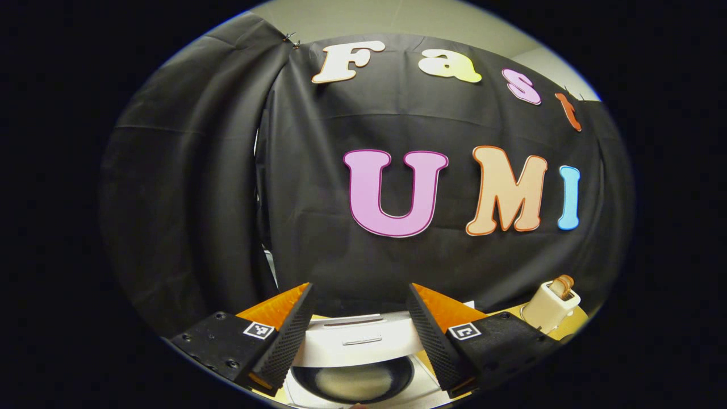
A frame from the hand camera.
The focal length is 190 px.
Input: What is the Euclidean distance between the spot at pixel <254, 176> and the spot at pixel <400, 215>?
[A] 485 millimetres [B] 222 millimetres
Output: [A] 485 millimetres
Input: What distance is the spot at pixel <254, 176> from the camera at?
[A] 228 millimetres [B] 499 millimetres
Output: [B] 499 millimetres
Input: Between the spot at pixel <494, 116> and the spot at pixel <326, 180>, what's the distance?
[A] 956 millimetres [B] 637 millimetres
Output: [B] 637 millimetres
